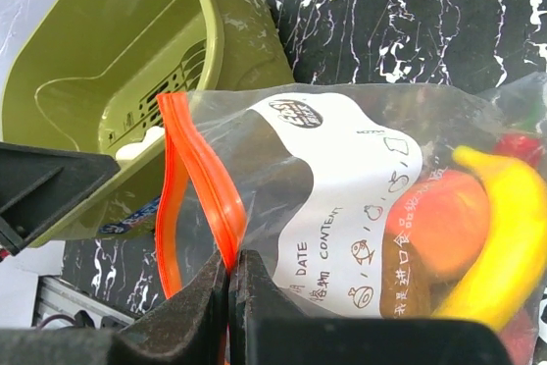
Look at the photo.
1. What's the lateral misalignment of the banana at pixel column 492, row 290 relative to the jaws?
Right 14.7 centimeters
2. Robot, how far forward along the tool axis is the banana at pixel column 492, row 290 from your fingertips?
3.6 centimeters
